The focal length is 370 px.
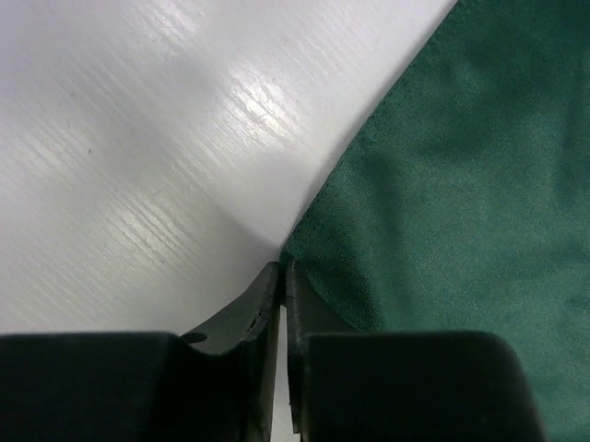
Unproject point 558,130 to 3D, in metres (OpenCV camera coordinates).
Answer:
(0.114, -0.041, 0.157)

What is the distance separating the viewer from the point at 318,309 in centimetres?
9.3

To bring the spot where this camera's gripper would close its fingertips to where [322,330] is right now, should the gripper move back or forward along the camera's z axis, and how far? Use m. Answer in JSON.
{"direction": "back", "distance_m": 0.069}

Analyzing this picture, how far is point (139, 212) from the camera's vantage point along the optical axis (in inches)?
5.51

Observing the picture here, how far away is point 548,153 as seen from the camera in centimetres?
15.8

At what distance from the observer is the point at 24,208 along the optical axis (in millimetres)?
134

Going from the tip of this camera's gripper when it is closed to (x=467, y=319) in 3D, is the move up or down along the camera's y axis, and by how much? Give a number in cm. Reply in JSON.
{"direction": "down", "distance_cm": 2.5}

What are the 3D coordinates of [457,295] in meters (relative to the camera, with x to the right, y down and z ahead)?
(0.072, 0.032, 0.162)

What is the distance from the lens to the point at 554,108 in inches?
6.12

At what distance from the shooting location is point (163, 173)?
0.457 feet

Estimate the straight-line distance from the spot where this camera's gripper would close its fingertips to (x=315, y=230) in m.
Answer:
0.021

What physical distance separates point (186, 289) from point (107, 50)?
94mm

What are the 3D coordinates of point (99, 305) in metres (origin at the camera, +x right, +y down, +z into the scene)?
(-0.078, 0.032, 0.142)

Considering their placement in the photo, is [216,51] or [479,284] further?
[479,284]

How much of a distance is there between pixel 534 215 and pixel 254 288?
131 mm

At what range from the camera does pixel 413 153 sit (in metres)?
0.151

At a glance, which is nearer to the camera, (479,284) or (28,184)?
(28,184)

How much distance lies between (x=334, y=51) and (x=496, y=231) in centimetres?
10.4

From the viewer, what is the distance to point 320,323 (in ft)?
0.276

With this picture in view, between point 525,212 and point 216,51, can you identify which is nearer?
point 216,51

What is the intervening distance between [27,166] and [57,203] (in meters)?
0.017

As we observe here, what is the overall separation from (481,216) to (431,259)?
0.029 metres

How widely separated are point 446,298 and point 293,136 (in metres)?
0.098

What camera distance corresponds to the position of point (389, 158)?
15.0 centimetres

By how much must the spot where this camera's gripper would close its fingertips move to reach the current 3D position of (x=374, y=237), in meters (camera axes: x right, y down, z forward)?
(0.038, -0.014, 0.005)
